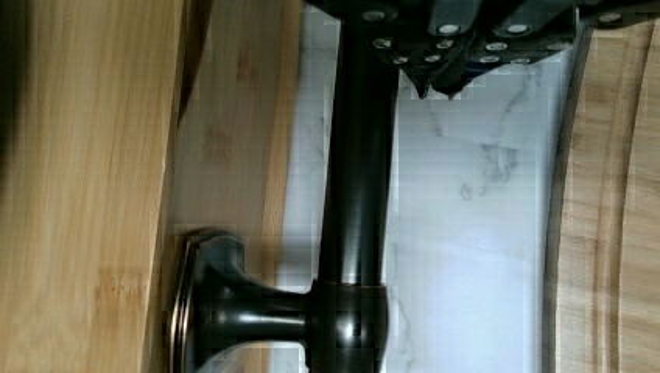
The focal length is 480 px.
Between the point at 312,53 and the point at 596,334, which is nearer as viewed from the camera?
the point at 596,334

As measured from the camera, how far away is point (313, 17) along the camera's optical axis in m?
0.236

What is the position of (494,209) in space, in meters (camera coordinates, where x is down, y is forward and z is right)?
(0.012, 0.215, 0.070)

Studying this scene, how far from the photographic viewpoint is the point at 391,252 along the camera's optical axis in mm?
222

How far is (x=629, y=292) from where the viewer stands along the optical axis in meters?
0.195

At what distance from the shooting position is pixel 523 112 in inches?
8.55

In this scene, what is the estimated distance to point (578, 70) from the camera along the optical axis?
0.212 m

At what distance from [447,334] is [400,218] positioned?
5.6cm

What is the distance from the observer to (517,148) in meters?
0.216

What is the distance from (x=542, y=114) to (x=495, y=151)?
27 mm

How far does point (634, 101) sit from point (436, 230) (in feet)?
0.325

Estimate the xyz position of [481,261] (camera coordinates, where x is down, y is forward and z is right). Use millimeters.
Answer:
(36, 215, 64)

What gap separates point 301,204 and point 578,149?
124 mm

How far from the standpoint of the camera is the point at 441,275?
0.218 metres

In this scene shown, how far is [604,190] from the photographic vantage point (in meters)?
0.201

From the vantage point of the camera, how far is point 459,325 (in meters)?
0.214

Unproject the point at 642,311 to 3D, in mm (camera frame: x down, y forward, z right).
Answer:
(52, 193, 122)

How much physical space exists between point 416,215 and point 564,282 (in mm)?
67

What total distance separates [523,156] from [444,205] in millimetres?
42
